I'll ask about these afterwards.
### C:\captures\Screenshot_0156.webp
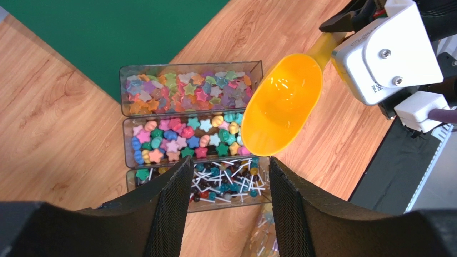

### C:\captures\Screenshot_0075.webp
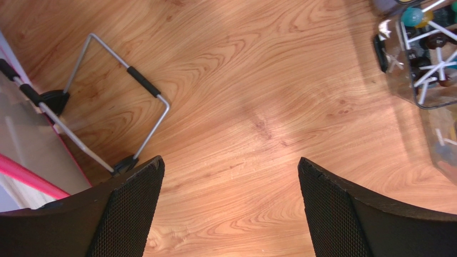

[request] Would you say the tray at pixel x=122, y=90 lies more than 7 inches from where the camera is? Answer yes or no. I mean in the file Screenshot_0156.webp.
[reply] Yes.
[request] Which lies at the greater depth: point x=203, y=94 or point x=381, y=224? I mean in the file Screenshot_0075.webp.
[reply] Point x=203, y=94.
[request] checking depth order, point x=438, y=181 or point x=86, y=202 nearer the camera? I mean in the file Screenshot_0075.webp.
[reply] Point x=86, y=202.
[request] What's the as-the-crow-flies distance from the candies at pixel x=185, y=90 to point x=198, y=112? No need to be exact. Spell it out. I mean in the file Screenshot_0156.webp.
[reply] Two inches.
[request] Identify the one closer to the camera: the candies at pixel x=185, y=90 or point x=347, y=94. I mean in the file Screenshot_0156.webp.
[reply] The candies at pixel x=185, y=90.
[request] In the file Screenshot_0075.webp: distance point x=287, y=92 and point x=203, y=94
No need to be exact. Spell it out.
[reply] Four inches.
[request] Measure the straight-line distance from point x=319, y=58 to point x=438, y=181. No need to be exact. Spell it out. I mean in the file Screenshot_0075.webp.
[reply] Seven inches.
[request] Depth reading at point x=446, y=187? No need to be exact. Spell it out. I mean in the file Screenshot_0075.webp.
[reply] Nine inches.
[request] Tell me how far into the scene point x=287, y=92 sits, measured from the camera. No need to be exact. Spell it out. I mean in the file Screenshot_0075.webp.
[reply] Ten inches.
